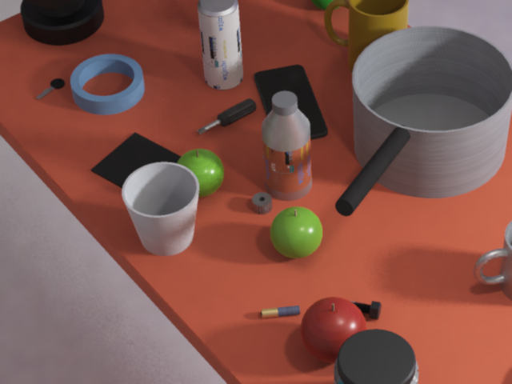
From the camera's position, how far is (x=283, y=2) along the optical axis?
1.96m

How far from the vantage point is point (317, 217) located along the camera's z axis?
1595 millimetres

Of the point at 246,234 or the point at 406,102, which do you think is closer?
the point at 246,234

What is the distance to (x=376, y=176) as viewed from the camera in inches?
59.83

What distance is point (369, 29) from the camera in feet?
5.77

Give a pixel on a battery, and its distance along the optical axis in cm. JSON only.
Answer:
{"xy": [280, 311], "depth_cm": 154.1}

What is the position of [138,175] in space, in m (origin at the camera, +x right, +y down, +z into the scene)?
(-0.142, -0.020, 1.611)

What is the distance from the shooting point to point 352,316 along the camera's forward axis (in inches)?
57.61

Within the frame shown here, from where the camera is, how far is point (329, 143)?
1745 mm

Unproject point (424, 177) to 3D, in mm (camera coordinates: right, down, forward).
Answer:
(206, -18, 1641)

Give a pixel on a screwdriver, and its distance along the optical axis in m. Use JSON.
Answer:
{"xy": [231, 115], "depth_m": 1.766}

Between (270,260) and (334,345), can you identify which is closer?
(334,345)

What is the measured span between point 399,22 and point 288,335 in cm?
47.4

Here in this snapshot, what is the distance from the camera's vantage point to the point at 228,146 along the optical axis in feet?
5.74

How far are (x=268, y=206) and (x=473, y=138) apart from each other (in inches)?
10.35

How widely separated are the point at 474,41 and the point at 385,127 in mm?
196

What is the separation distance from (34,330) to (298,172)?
3.084 ft

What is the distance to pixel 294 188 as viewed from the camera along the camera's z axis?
166.1cm

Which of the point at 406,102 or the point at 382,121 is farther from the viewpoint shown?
the point at 406,102
